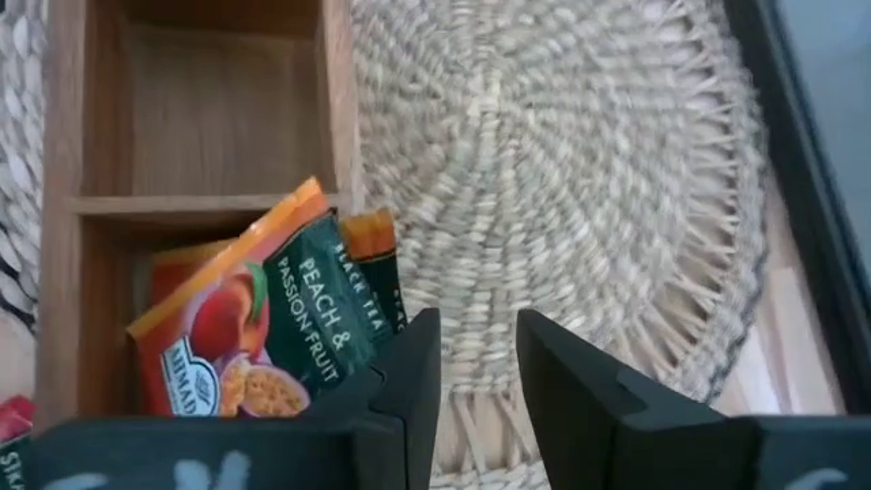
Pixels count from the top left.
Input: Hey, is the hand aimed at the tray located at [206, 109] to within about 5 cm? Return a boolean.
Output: False
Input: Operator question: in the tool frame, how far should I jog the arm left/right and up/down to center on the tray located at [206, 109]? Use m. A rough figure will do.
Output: Left by 0.09 m, up by 0.05 m
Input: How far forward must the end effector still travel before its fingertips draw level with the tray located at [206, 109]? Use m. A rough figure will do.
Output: 0.07 m
